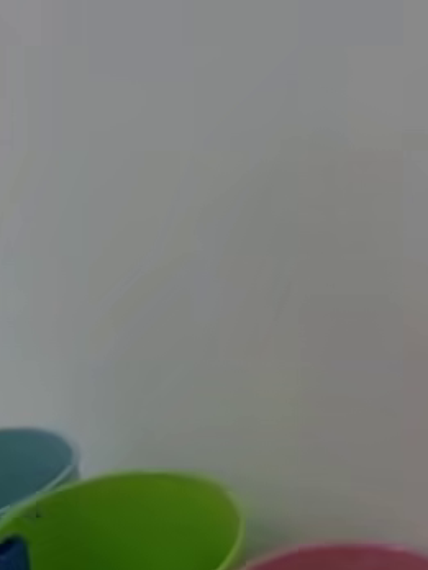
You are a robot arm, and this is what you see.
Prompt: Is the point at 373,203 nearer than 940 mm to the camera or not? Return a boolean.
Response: True

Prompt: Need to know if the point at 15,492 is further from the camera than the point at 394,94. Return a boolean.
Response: True

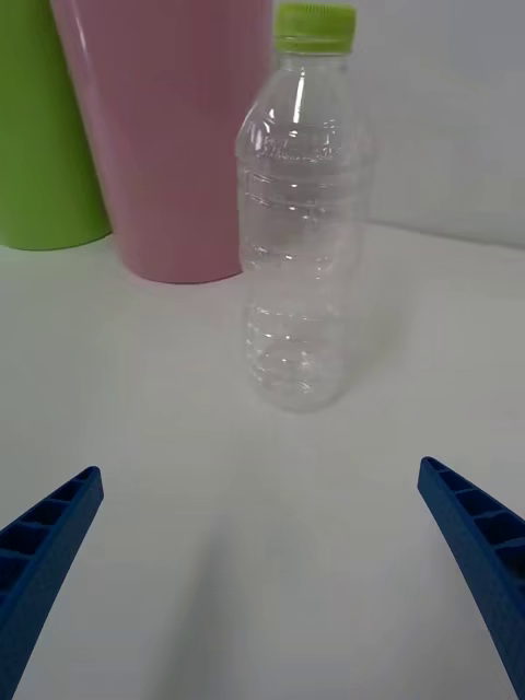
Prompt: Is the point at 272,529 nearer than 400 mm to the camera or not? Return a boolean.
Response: True

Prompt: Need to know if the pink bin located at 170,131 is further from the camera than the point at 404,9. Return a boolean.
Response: False

